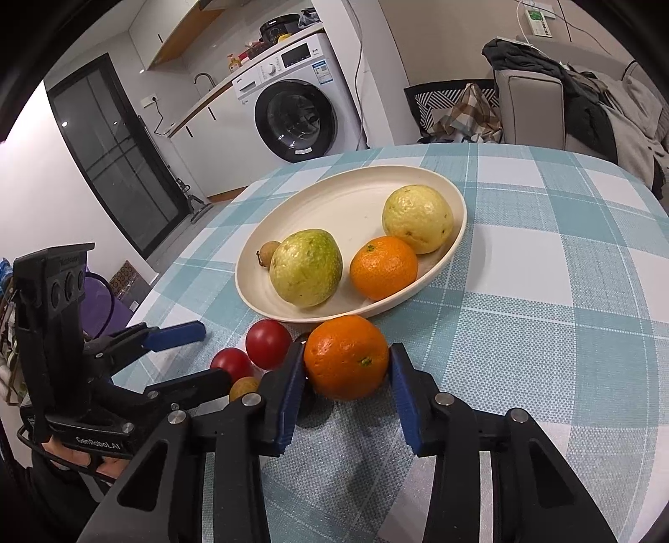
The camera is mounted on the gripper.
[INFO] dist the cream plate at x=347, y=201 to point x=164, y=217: 2.361 meters
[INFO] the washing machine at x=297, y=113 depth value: 1.223 meters
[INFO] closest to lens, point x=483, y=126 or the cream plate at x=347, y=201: the cream plate at x=347, y=201
